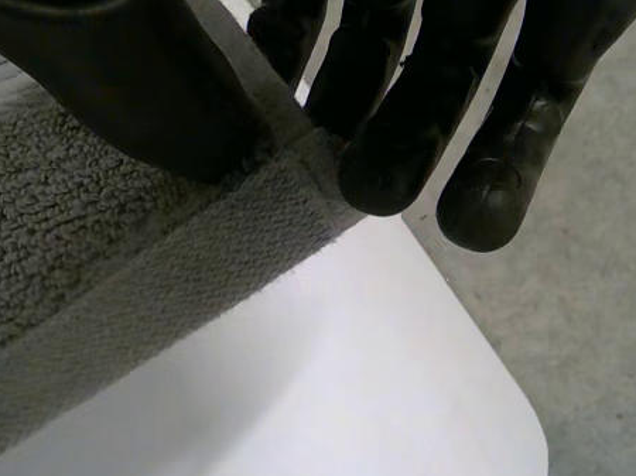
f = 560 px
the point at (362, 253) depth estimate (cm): 44.7
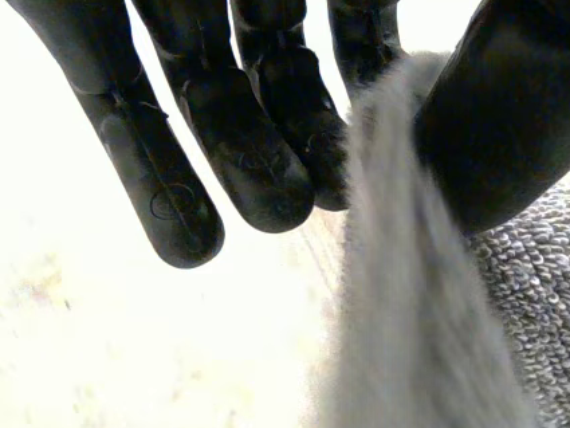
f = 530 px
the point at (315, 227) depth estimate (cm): 59.3
